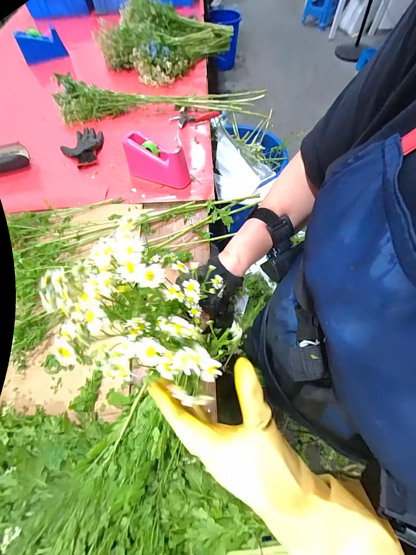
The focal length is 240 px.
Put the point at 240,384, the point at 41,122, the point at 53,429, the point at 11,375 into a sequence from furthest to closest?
the point at 41,122 > the point at 11,375 > the point at 53,429 > the point at 240,384

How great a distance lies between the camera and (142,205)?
70.1 cm

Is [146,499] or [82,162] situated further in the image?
[82,162]

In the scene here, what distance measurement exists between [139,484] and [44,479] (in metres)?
0.141

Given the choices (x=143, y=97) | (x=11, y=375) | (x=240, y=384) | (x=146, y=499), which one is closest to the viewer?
(x=240, y=384)

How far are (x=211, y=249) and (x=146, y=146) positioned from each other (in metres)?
0.363

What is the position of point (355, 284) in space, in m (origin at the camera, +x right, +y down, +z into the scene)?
(0.104, 0.005, 0.167)

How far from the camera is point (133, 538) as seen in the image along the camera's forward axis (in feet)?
1.009

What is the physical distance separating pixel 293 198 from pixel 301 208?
18 mm

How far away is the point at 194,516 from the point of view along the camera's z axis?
33.8 cm

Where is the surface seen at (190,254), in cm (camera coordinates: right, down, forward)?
(-4.7, -6.1, 61.8)

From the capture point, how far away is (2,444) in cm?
35.7

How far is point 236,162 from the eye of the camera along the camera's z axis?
1051 millimetres

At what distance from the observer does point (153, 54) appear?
1.027 m

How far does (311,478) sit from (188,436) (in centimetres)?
11.9

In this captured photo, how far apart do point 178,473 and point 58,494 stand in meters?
0.163

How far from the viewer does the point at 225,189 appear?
1.049m

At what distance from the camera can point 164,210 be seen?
0.690 m

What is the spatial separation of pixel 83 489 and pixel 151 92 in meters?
1.447

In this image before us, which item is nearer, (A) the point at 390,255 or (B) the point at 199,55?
(A) the point at 390,255

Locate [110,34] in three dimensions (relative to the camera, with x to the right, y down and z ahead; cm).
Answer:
(-45.4, -112.4, 109.9)

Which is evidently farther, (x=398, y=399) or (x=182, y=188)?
(x=182, y=188)

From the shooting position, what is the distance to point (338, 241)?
0.194 m
